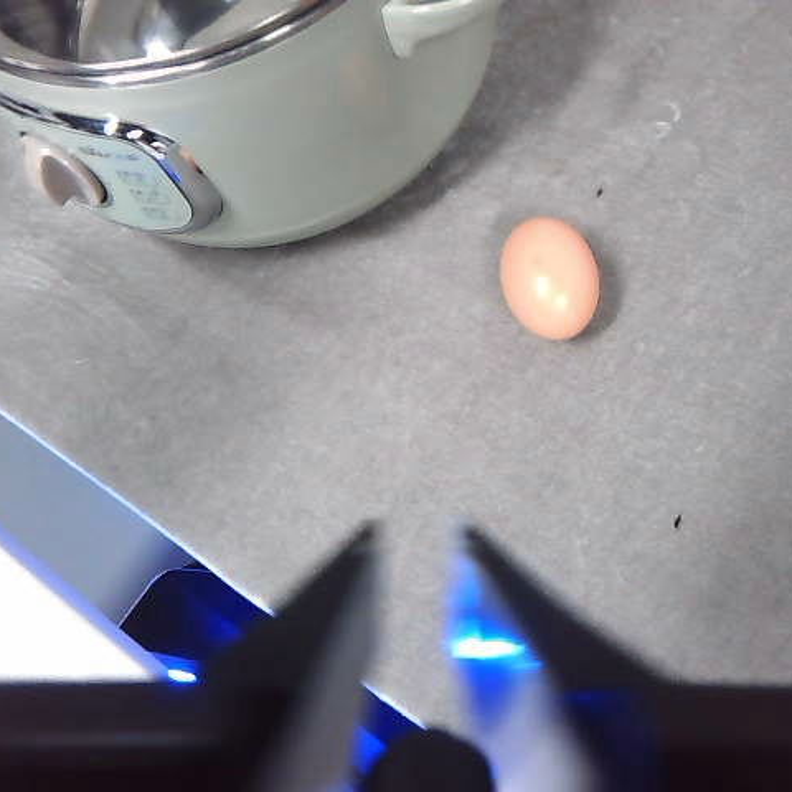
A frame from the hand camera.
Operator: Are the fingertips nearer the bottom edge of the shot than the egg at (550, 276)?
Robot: yes
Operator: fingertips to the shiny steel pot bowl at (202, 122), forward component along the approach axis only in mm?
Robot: 187
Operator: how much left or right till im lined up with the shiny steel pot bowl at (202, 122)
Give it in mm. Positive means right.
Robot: -82
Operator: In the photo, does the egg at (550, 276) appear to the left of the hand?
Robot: no
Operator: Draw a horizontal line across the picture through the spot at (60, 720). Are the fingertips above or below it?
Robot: above
